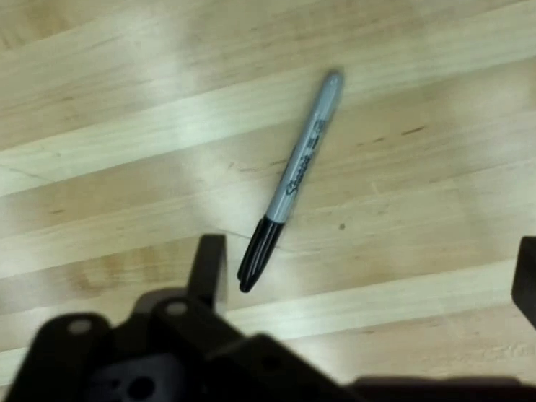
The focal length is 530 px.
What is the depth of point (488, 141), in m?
0.267
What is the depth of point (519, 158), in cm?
26.8
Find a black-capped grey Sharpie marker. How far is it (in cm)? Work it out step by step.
Position in the image: (292, 178)
Edge pixels: (241, 290), (341, 70)
Apparent size = √((341 - 241)² + (290 - 70)²) = 242 px
True size ≈ 13.5 cm
Depth = focal length × true size / apparent size = 530 × 13.5 / 242 = 29.6 cm
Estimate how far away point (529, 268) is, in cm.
15.2
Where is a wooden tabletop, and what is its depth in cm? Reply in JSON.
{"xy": [498, 175], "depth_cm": 27.1}
